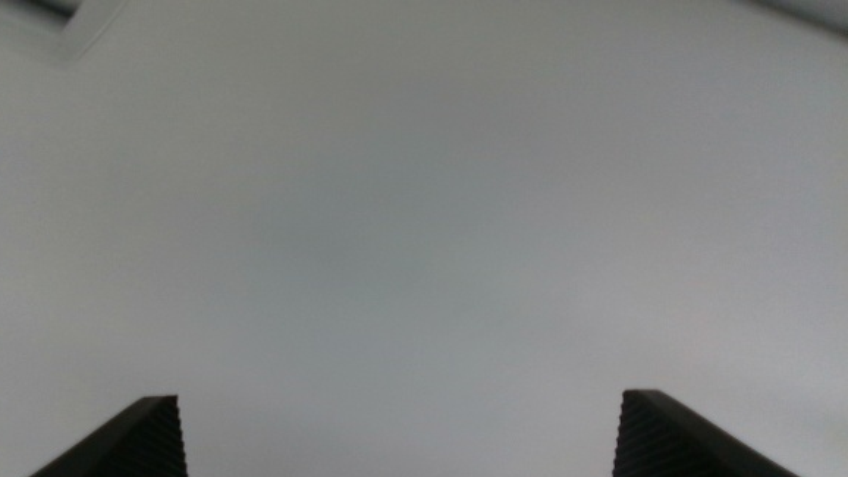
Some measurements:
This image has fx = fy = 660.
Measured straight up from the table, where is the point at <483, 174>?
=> approximately 0.0 cm
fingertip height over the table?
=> approximately 22.5 cm
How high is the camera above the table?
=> approximately 34.6 cm
